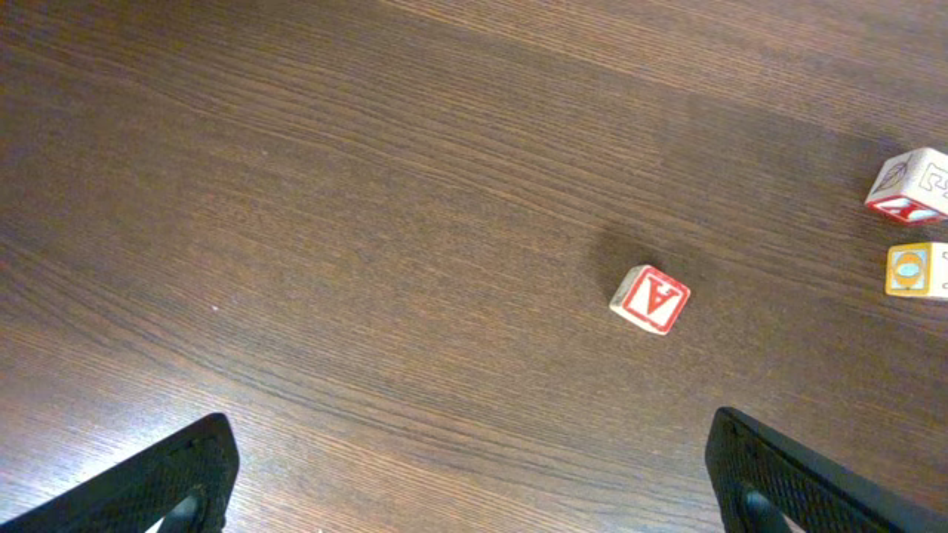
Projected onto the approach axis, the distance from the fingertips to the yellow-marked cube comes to 17.4 cm.
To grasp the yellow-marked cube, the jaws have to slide right.
